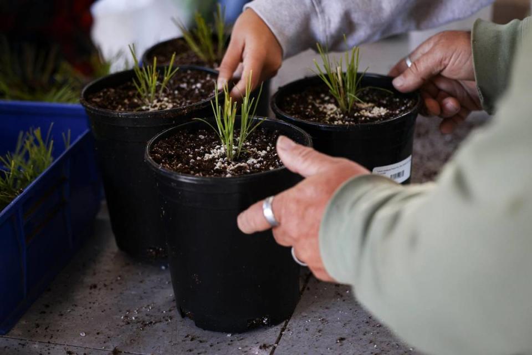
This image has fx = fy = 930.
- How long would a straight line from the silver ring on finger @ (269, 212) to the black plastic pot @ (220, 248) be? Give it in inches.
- The distance is about 4.3 inches.
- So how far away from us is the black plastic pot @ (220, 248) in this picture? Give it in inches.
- It's 32.8 inches away.
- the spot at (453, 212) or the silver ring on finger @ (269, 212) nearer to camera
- It's the spot at (453, 212).
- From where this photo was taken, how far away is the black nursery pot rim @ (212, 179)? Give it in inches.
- The black nursery pot rim @ (212, 179) sits about 31.3 inches away.
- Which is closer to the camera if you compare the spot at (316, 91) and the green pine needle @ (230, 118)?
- The green pine needle @ (230, 118).
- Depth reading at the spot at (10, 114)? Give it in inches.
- The spot at (10, 114) sits about 45.1 inches away.
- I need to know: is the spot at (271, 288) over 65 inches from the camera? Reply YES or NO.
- NO
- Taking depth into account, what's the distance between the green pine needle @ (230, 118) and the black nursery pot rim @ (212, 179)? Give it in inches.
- About 3.6 inches, straight-line.
